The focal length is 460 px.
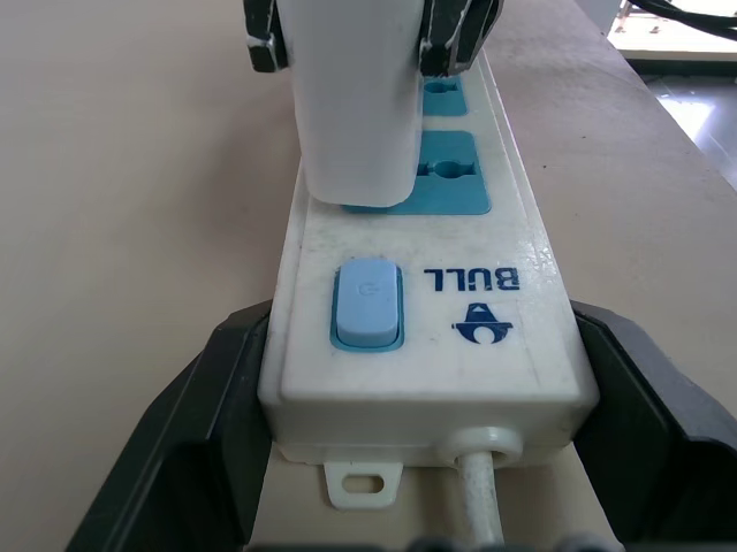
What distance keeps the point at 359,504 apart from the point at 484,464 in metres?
0.029

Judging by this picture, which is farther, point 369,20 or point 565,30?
point 565,30

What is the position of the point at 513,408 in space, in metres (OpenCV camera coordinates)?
(0.025, 0.022, 0.077)

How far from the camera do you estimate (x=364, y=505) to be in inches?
3.69

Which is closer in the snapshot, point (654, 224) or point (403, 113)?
point (403, 113)

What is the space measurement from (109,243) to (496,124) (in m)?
0.125

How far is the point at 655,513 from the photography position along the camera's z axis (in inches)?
2.60

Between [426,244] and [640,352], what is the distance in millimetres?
46

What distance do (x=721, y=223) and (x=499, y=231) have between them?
112 mm

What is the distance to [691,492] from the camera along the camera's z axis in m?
0.062

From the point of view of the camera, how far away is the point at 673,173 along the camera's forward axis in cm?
18.0

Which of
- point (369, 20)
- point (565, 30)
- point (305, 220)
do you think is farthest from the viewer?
point (565, 30)

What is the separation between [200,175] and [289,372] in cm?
11.4

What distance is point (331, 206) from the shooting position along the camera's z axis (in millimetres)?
108

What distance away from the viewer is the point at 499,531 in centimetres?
7.7

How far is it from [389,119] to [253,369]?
2.08 inches

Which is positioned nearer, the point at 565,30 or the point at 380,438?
the point at 380,438

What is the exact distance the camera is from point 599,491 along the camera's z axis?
7.8 centimetres

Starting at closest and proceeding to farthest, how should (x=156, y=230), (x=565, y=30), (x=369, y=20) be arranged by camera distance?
(x=369, y=20), (x=156, y=230), (x=565, y=30)

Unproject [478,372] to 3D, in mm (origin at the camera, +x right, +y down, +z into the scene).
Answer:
(19, 16, 79)

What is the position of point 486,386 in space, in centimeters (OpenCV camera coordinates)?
(2.0, 1.8, 7.6)

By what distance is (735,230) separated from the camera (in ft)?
0.511

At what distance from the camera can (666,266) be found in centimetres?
14.4
